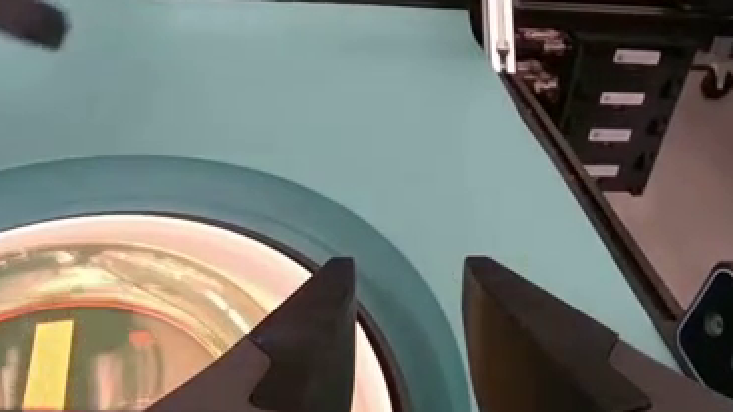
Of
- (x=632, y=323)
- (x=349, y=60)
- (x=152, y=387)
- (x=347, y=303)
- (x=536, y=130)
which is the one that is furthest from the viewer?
(x=349, y=60)

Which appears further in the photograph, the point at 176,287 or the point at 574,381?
the point at 176,287

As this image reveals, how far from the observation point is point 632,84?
638mm

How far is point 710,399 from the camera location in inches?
2.51

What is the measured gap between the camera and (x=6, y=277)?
23.4cm

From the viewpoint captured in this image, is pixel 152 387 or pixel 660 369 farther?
pixel 152 387

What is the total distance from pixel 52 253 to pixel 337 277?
0.186 meters

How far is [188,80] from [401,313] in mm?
280

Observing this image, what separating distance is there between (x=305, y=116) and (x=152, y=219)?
18.1cm

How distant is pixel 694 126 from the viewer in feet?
7.504

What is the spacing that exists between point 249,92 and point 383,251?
0.730 ft

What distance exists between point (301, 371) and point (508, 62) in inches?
19.18

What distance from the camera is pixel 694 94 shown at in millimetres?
2499

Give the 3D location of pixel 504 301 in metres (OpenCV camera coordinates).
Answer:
(0.018, 0.013, 0.087)

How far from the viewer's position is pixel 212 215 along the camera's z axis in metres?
0.269

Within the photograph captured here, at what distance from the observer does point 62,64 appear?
448 mm

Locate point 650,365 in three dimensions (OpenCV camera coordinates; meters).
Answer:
(0.030, 0.017, 0.070)

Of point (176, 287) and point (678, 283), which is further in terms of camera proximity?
point (678, 283)

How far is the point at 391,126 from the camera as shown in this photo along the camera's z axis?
0.417 meters

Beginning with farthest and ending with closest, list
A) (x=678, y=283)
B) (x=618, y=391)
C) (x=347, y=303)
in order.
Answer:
(x=678, y=283), (x=347, y=303), (x=618, y=391)

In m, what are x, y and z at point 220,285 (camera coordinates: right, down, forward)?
(-0.055, 0.029, 0.240)

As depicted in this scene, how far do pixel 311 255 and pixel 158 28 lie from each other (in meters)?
0.345

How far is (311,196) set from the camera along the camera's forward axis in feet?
0.924
